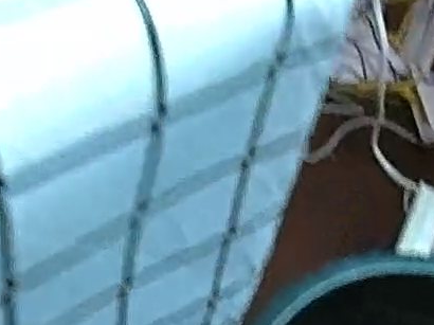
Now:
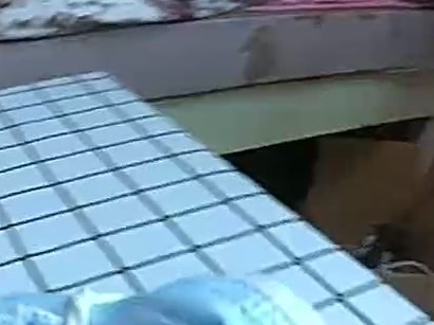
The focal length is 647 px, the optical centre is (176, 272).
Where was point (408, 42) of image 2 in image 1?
out of view
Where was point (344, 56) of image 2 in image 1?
out of view
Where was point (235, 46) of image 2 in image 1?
out of view
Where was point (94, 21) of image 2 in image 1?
out of view
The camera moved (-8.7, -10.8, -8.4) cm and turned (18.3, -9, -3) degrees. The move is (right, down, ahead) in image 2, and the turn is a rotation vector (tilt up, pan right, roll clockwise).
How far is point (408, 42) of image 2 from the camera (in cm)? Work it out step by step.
Match in image 1: out of view, so can't triangulate
Depth ≈ 93.5 cm
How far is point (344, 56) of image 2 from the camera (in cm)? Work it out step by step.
Match in image 1: out of view, so can't triangulate
Depth ≈ 88.4 cm
